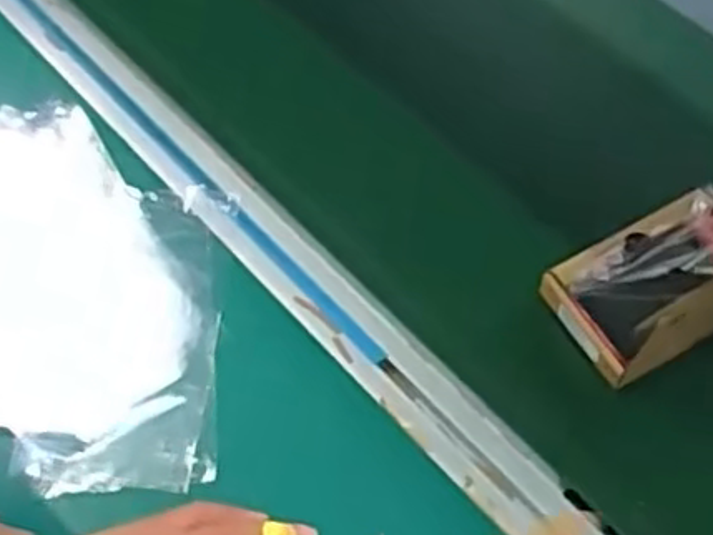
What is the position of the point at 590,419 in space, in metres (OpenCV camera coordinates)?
(0.139, 0.090, 0.615)

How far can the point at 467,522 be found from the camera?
57.5 cm

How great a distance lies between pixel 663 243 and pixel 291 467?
0.270 metres

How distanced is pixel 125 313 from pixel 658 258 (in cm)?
33.9

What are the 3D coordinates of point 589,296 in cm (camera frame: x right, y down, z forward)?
(14.4, 1.8, 63.8)

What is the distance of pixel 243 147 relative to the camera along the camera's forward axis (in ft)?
2.431

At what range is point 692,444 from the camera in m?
0.603

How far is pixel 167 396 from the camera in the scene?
63.0cm

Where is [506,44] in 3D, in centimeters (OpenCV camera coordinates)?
(11.7, -17.5, 79.9)

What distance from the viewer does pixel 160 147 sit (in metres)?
0.732

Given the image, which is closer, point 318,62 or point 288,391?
point 288,391

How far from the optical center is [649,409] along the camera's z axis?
620 millimetres

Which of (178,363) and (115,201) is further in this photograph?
(115,201)

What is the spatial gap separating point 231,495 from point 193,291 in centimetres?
13.9

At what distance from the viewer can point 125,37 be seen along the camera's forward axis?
2.604ft

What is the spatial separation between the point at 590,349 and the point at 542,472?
8.1cm

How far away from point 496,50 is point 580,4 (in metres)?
0.077

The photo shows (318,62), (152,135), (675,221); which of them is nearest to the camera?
(675,221)

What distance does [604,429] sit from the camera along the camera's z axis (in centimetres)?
61.1

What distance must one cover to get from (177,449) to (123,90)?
287mm

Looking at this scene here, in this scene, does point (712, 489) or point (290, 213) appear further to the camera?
point (290, 213)

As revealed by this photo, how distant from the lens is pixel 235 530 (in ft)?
1.828

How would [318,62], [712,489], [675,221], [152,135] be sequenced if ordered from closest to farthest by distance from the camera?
1. [712,489]
2. [675,221]
3. [152,135]
4. [318,62]
